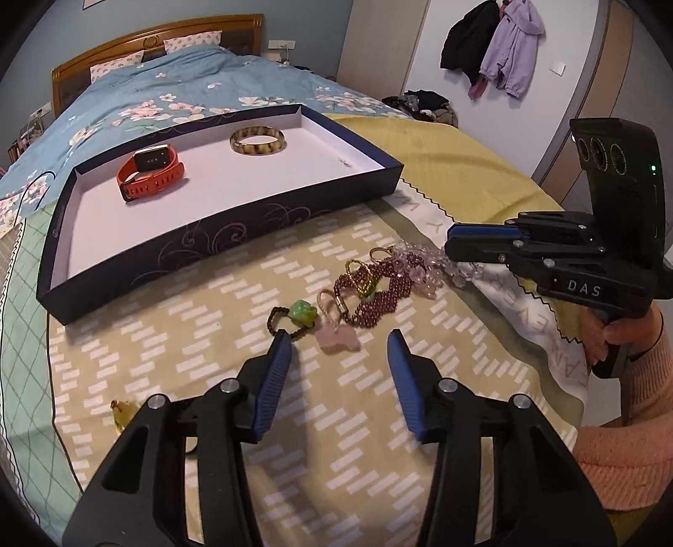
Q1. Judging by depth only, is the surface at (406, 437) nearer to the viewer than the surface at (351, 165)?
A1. yes

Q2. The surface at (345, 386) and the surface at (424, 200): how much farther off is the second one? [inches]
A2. 5

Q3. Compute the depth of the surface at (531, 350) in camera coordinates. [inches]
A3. 6

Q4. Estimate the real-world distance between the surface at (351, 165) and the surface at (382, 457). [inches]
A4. 10

